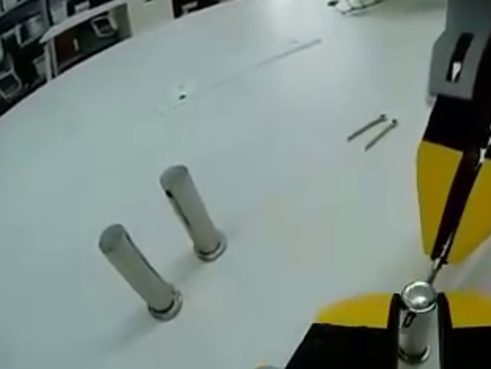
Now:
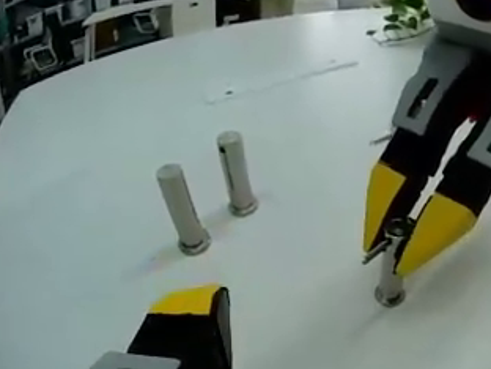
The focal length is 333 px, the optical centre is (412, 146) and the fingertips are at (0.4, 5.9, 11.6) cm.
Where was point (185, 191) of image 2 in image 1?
[134, 251]
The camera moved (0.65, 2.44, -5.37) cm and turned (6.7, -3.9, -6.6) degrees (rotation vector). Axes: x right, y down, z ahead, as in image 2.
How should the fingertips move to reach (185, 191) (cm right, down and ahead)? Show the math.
Match in image 1: (134, 251)
Lens distortion: too large to triangulate
Depth ≈ 17.9 cm
Right of the camera ≈ -14.8 cm
Down from the camera ≈ 3.0 cm
From the fingertips = (right, down, depth) - fingertips = (-14.8, 3.0, 17.9) - (0.4, 5.9, 11.6) = (-15.2, -2.9, 6.3) cm
Between the fingers? no
